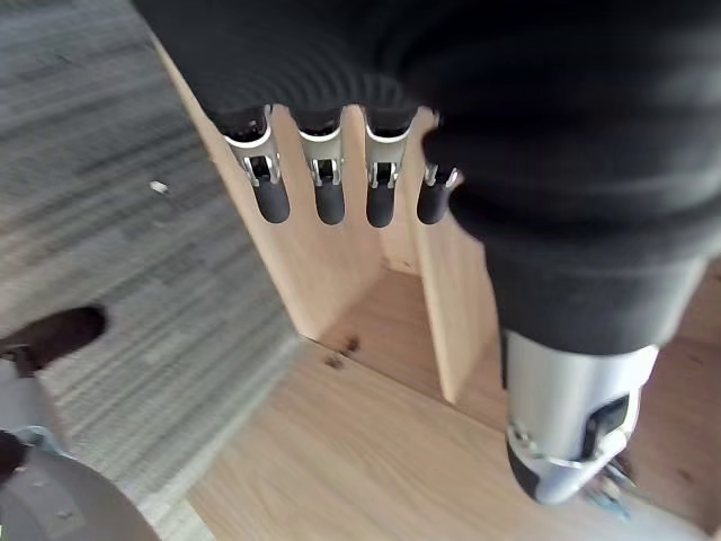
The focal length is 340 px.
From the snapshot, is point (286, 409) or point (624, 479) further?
point (286, 409)

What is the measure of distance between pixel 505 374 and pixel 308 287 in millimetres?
768

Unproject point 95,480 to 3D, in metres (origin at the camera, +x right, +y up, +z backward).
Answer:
(-0.196, -0.142, -0.242)

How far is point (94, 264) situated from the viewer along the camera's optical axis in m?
0.54

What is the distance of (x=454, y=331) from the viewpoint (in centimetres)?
54.5

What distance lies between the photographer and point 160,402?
2.152ft

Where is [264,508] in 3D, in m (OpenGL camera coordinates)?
(-0.199, -0.427, -0.640)

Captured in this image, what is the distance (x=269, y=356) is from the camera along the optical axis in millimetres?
826

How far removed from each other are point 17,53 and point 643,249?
69.4cm

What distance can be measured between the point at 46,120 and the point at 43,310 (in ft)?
0.89

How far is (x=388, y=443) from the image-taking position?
25.49 inches

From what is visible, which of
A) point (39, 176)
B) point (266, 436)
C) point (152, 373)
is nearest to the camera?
point (39, 176)

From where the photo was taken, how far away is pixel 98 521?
0.711ft

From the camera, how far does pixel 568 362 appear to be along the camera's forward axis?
0.150 ft

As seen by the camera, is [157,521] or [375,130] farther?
[157,521]

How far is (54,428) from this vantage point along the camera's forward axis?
380 mm

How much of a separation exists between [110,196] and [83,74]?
17.2cm

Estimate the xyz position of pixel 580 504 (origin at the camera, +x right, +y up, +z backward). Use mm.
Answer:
(307, -325, -496)

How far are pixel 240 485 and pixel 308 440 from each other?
6.17 inches

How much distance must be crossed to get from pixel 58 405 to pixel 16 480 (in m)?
0.43

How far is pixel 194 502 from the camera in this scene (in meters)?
0.70

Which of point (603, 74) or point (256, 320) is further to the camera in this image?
point (256, 320)

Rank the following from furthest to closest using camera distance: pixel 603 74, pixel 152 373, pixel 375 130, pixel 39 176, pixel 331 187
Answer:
pixel 152 373 > pixel 39 176 > pixel 331 187 > pixel 375 130 > pixel 603 74
